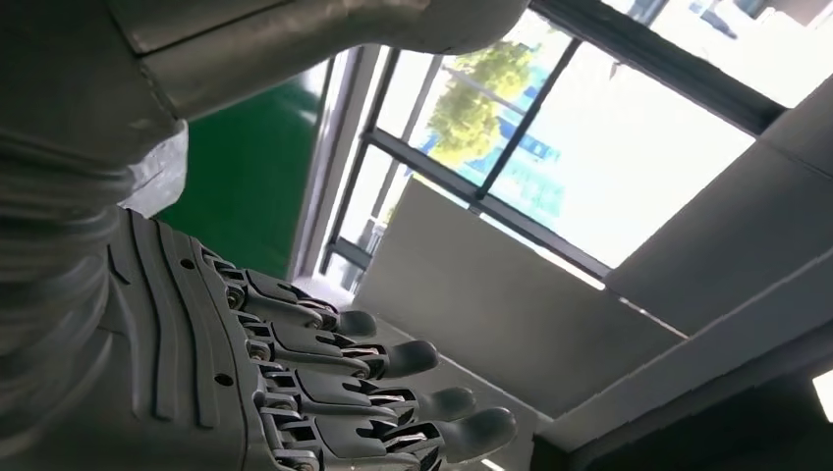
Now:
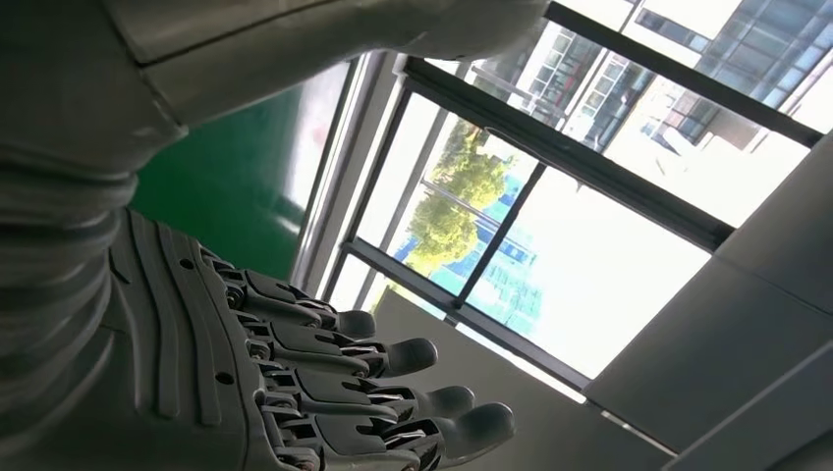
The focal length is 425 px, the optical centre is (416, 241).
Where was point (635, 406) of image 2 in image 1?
[652, 293]
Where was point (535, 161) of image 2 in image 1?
[567, 41]
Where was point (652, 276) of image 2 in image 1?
[687, 164]
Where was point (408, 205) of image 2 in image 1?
[429, 93]
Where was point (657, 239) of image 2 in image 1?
[697, 124]
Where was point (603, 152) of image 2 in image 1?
[648, 25]
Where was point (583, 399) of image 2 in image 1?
[603, 286]
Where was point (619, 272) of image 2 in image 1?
[651, 160]
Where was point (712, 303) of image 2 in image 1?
[748, 191]
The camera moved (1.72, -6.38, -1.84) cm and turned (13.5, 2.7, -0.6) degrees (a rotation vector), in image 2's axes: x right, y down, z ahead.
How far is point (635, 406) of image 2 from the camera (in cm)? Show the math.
Same point in image 1: (652, 293)
Lens distortion: small
With the camera's turn undone = (652, 293) rotated by (-13.5, -2.7, 0.6) degrees = (638, 399)
Parallax in y = 399 - 406 = -7 px, too small to triangulate
Depth: about 299.1 cm
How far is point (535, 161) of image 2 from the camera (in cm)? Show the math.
Same point in image 1: (567, 41)
Lens distortion: small
With the camera's turn undone = (567, 41) rotated by (-13.5, -2.7, 0.6) degrees = (536, 156)
Parallax in y = 156 - 161 = -5 px, too small to triangulate
Depth: about 284.7 cm
